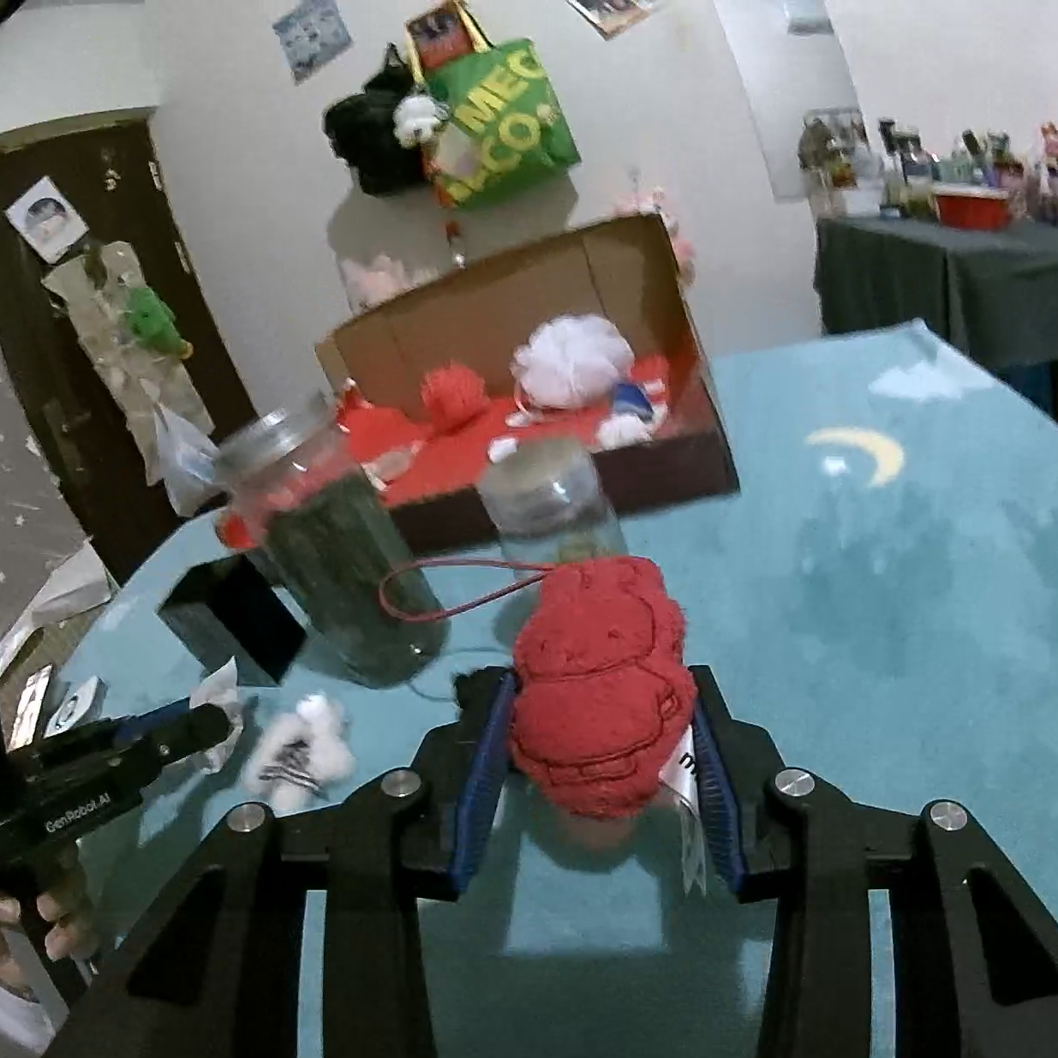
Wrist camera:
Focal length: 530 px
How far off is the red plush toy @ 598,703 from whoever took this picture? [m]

0.097 m

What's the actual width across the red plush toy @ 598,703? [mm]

36 mm

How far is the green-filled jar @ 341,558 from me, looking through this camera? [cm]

18.6 cm

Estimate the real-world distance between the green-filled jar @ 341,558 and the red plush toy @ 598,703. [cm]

13.4 cm

